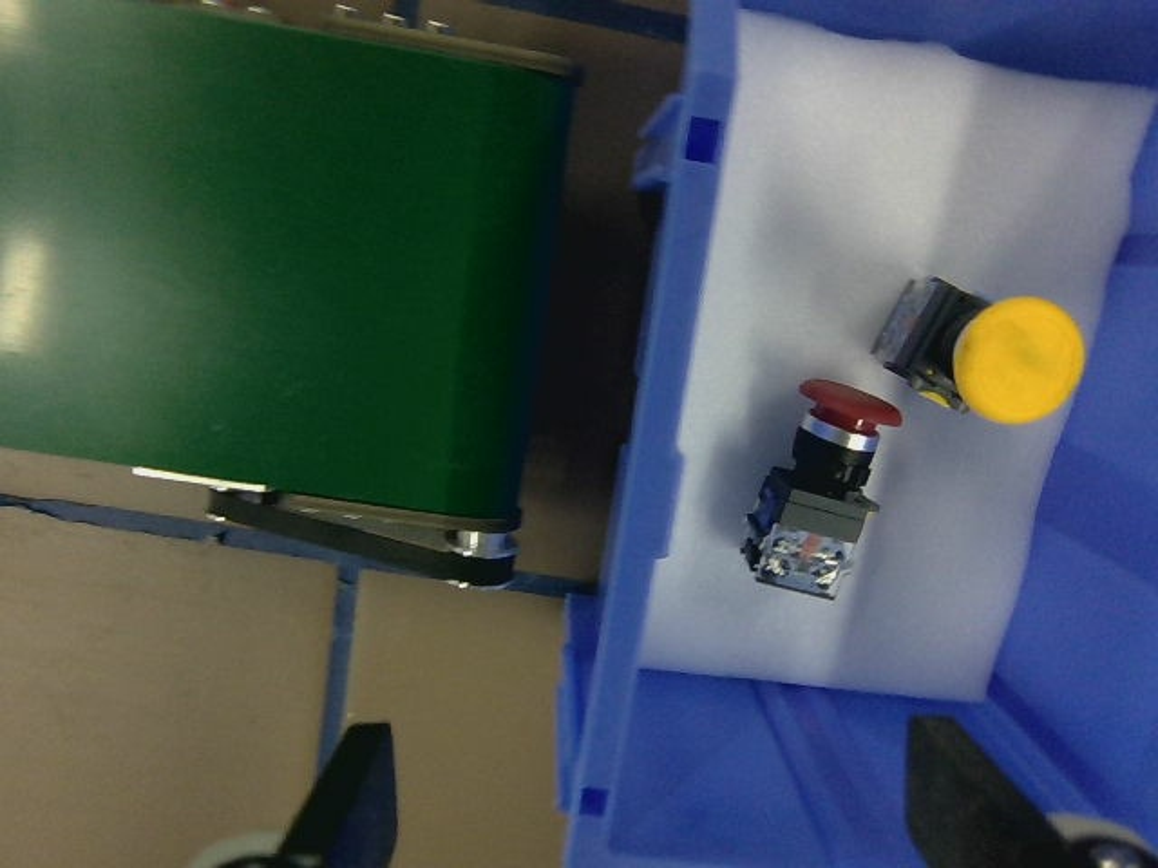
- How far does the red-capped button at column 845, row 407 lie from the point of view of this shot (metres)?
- 0.289 m
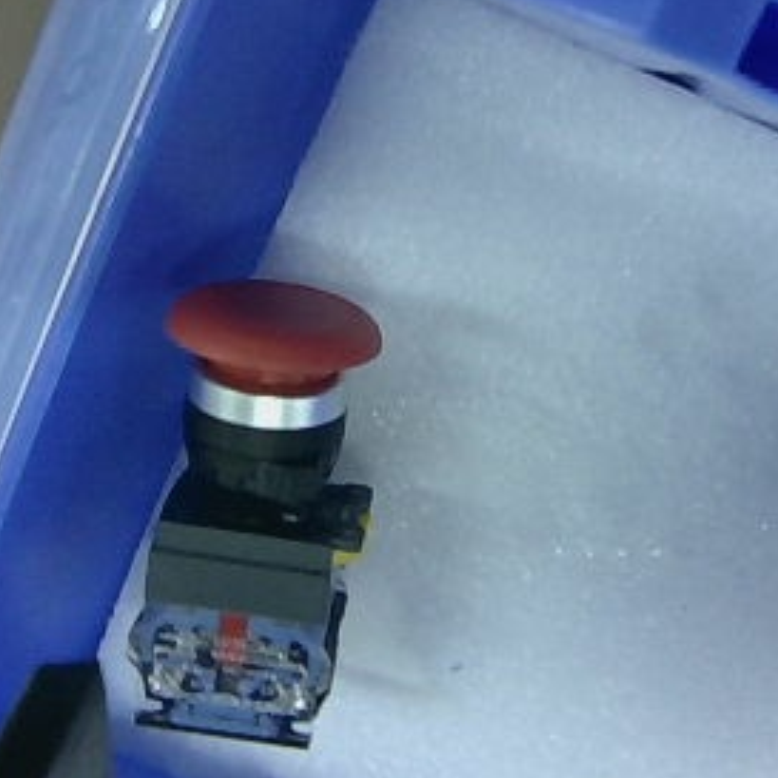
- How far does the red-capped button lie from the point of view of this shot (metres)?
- 0.228 m
